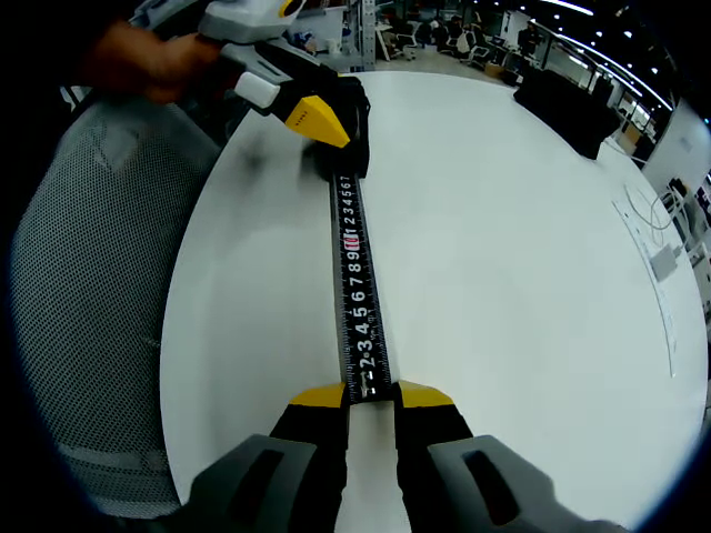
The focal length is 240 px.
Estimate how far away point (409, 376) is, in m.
0.127
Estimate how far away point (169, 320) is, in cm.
14.5
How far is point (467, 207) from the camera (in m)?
0.185
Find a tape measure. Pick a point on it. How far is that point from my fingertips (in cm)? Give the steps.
Where the fingertips would meet: at (371, 380), depth ≈ 12.5 cm
Tape measure: at (361, 335), depth ≈ 12.5 cm
Ahead = object depth - fingertip depth = 12.5 - 12.5 = 0.0 cm
Right of the fingertips ≈ -0.6 cm
Down from the fingertips ≈ -2.8 cm
Straight-line distance = sqrt(ahead^2 + right^2 + down^2) = sqrt(0.0^2 + (-0.6)^2 + (-2.8)^2) = 2.9 cm
